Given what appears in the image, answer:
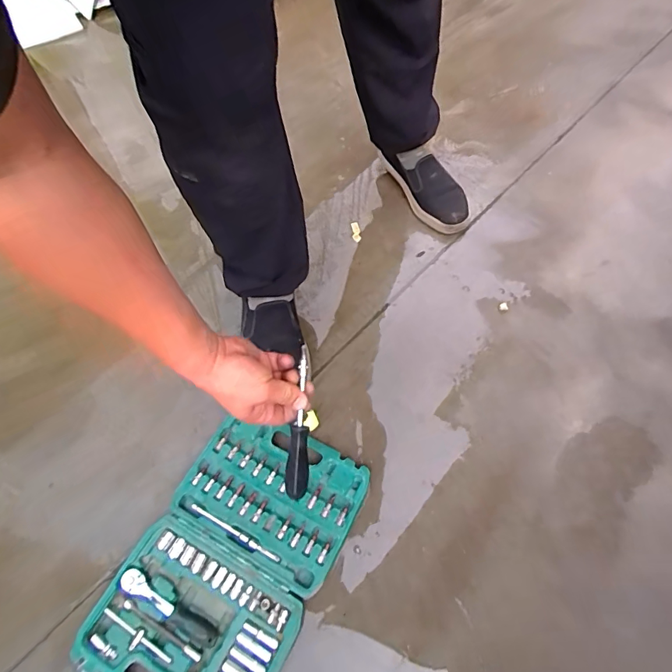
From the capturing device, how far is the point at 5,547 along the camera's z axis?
69.0 centimetres

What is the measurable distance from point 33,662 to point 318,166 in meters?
1.03

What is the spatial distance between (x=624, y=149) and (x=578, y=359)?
625 millimetres

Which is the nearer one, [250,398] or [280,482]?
[250,398]

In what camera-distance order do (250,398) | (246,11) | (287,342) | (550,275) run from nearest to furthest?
(246,11) → (250,398) → (287,342) → (550,275)

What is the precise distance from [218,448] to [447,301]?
49.9 centimetres

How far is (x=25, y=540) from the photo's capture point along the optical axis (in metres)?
0.69

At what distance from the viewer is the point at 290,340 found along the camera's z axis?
75.7 cm

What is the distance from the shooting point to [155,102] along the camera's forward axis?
40.9 cm

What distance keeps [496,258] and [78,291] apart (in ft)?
2.53

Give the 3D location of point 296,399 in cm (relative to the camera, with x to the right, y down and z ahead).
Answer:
(-4.5, 7.3, 50.4)

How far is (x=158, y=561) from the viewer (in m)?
0.63

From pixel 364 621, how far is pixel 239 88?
0.65m

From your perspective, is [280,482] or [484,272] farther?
[484,272]

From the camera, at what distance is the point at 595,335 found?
0.80 meters

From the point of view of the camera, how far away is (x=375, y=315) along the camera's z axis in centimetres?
82.1

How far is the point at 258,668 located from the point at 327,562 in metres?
0.15

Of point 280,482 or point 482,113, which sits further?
point 482,113

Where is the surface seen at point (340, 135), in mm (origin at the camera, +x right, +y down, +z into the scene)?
(11, -501, 1093)

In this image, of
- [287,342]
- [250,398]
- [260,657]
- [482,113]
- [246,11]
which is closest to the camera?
[246,11]

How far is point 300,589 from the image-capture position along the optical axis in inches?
23.87

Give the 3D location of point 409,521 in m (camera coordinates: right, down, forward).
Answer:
(0.111, 0.281, 0.661)

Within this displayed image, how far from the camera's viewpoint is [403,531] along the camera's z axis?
0.66 metres
